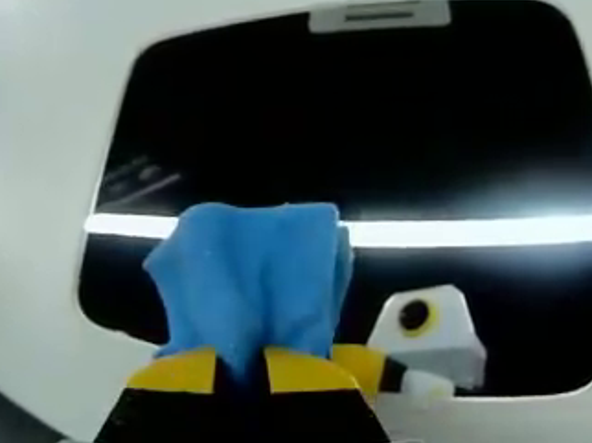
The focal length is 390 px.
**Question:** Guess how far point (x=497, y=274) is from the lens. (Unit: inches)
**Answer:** About 4.7 in.

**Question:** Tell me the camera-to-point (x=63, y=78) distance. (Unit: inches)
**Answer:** Estimated at 8.9 in.

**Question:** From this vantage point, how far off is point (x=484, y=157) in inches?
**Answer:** It's 5.0 in away.

